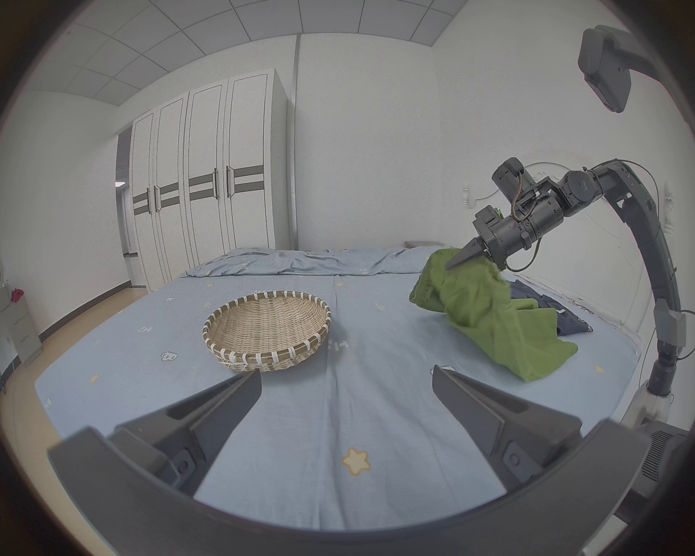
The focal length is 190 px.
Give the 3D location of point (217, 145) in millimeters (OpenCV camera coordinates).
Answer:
(-992, -1016, 1068)

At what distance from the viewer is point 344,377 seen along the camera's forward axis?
1.054 feet

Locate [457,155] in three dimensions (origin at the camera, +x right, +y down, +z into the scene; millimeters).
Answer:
(1011, -1134, 1382)

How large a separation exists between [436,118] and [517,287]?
1.953 meters

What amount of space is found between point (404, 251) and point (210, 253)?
1.494 m

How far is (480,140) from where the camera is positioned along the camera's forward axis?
3.424 feet

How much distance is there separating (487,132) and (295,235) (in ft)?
6.196

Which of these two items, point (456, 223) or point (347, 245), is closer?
point (456, 223)

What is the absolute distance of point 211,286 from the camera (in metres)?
0.742

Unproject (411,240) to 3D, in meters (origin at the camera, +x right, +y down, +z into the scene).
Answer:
(0.691, -0.411, 1.947)

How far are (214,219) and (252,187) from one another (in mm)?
402

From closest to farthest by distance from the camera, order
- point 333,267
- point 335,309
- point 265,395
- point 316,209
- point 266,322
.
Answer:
point 265,395, point 266,322, point 335,309, point 333,267, point 316,209

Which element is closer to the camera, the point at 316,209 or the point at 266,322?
the point at 266,322

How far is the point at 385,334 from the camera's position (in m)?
0.451

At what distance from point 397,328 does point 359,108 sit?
2.080 meters

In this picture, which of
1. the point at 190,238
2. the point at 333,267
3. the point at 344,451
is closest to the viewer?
the point at 344,451

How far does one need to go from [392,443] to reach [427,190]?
2122 millimetres

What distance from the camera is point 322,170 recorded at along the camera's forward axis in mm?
1675

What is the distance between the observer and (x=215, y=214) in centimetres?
124.3

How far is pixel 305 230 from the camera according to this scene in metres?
1.850

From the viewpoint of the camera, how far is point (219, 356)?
0.891 ft

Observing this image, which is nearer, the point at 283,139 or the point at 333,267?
the point at 333,267

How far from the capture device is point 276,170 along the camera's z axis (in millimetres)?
1318
